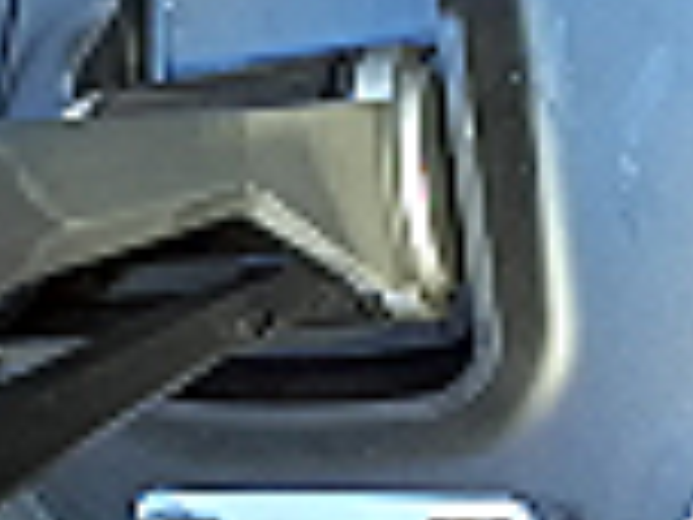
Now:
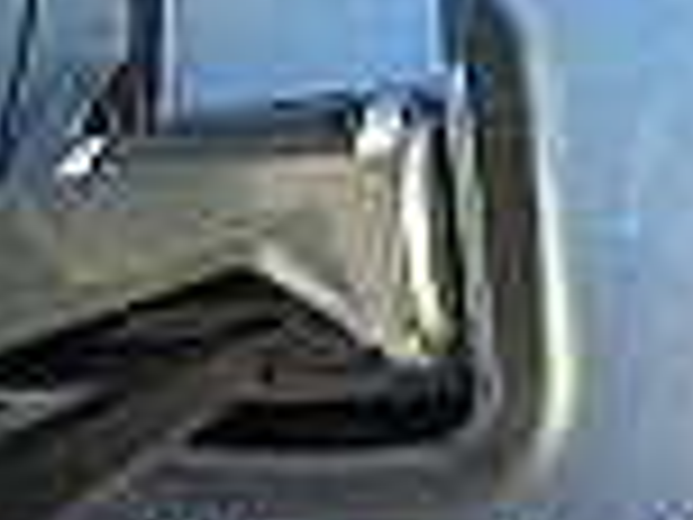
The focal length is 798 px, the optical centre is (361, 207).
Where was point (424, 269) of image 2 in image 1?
[423, 225]
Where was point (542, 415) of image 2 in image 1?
[542, 362]
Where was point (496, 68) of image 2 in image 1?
[493, 14]
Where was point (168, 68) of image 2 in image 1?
[159, 23]
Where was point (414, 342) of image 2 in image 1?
[414, 294]
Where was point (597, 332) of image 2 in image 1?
[596, 280]
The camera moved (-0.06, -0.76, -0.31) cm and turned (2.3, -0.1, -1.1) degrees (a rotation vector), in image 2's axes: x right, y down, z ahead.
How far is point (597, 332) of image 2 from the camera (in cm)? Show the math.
Match in image 1: (596, 280)
Lens distortion: small
Corrected for the turn = (596, 280) rotated by (-2.3, 0.1, 1.1) degrees = (597, 317)
Disparity in y = 317 - 332 = -15 px
Pixels from centre = 317 - 207 = 110 px
Depth = (focal length × move down - pixels from centre × move ahead) / disparity = (798 × (-0.76) - 110 × (-0.31)) / (-15) = (-606.48 - (-34.1)) / (-15) = -572.38 / (-15) = 38.2 cm
